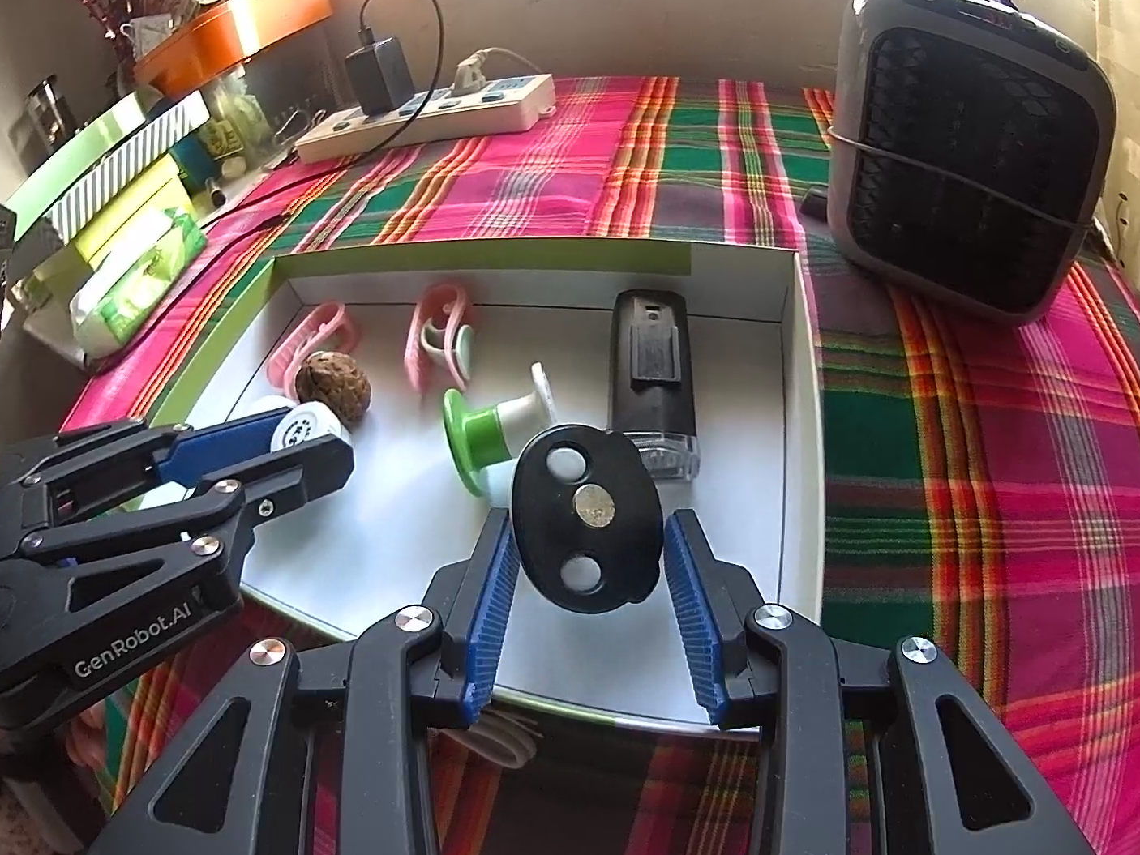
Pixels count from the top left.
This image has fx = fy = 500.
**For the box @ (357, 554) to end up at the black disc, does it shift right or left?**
Right.

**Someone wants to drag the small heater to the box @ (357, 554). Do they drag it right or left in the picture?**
Left.

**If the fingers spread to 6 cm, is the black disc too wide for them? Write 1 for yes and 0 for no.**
0

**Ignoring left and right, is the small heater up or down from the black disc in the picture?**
Up.

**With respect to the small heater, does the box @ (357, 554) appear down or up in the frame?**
Down.

